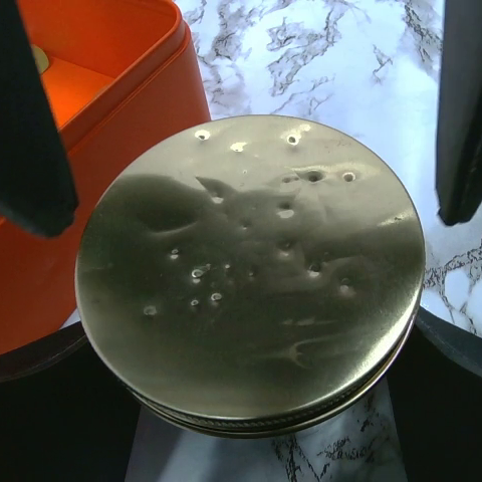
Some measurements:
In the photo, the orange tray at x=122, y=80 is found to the left of the gripper.
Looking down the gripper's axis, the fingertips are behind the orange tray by 1.9 inches.
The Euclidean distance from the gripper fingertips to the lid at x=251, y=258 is 2.5 inches.
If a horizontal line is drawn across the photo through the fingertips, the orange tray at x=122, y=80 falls above it.
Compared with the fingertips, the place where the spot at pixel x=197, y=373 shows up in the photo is lower.
